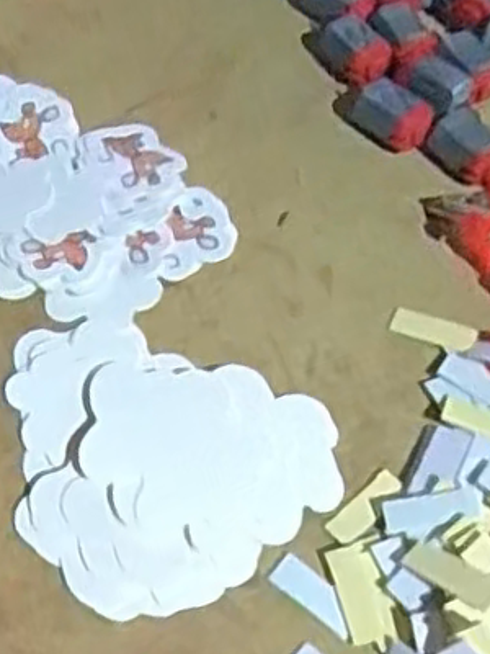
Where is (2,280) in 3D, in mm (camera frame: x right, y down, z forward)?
(-84, -16, 334)

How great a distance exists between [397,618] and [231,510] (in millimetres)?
56

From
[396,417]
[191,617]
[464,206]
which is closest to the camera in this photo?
[191,617]

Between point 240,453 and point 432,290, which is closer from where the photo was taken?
point 240,453

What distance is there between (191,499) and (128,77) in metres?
0.192

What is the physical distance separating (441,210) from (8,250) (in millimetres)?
156

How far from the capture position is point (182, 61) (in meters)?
0.407

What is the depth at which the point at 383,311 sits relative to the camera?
0.343 metres

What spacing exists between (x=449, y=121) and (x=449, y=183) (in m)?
0.024

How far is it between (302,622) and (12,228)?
0.169m

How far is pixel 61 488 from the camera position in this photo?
11.55 inches

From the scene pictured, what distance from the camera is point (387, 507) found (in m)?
0.299

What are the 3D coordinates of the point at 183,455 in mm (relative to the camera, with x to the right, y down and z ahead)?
(-19, 40, 299)

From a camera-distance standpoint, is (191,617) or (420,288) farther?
(420,288)

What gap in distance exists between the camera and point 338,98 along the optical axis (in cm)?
39.9

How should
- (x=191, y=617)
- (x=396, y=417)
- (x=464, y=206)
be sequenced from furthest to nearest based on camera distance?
1. (x=464, y=206)
2. (x=396, y=417)
3. (x=191, y=617)

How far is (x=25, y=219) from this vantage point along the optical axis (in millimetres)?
345

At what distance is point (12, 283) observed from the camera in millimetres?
333

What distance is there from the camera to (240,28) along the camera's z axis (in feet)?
1.384

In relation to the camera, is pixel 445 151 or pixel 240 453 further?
pixel 445 151

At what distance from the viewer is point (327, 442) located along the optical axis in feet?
1.025

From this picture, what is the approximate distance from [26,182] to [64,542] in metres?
0.139

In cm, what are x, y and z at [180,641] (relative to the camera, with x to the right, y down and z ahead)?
(-1.9, 9.0, 27.6)
